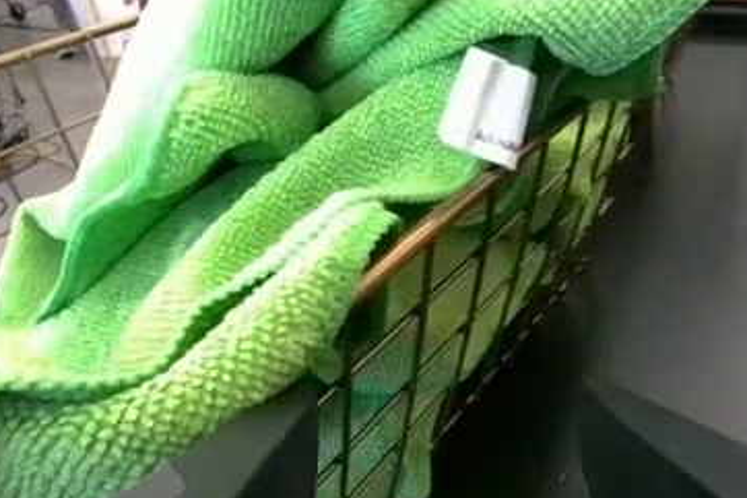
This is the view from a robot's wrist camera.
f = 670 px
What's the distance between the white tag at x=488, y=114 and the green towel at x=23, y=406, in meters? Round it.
0.10 meters
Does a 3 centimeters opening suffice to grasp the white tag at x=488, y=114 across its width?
yes
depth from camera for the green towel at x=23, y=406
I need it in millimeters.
98 millimeters
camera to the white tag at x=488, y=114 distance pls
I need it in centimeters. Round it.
13 centimeters
